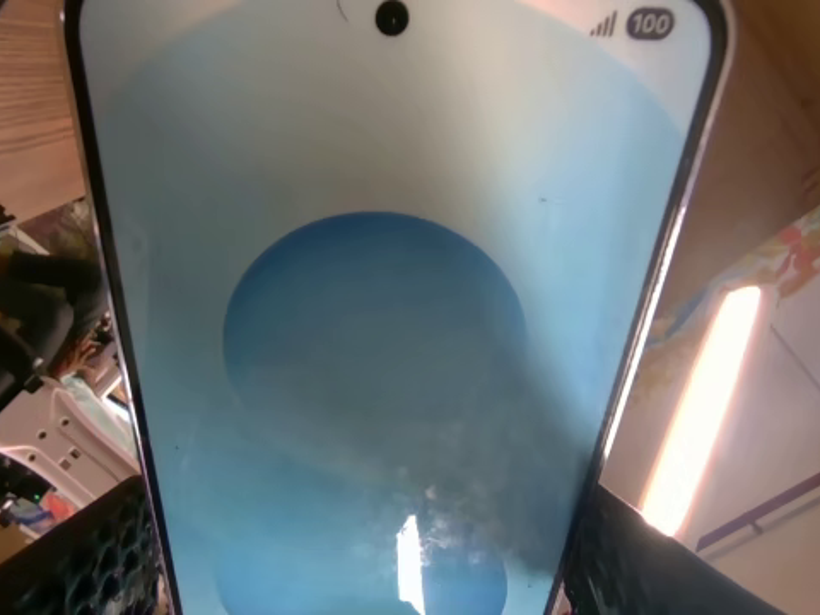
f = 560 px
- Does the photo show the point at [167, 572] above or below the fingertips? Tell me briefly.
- The point at [167, 572] appears below the fingertips in the photo.
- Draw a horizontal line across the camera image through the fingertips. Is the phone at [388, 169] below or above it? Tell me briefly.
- In the camera image, the phone at [388, 169] is above the fingertips.
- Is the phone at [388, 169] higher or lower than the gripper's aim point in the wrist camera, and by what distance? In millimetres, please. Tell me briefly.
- 58 millimeters up in the wrist view.
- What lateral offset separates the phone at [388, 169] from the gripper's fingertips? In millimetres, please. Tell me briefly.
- Roughly 4 millimeters to the right.
